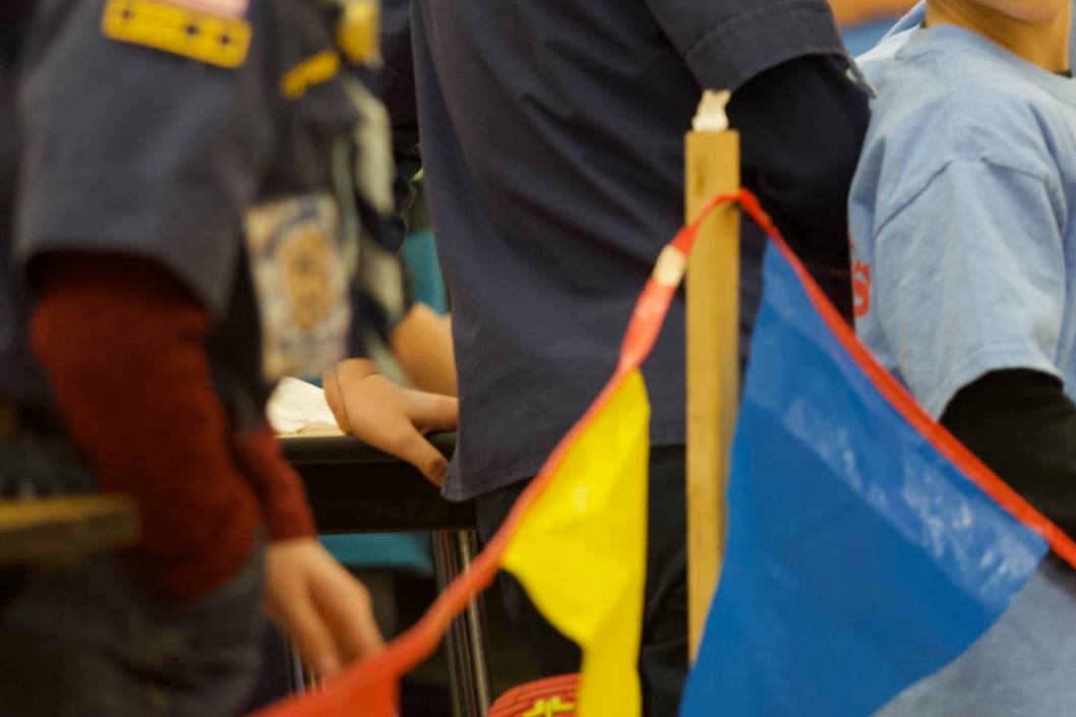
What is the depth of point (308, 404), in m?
4.17
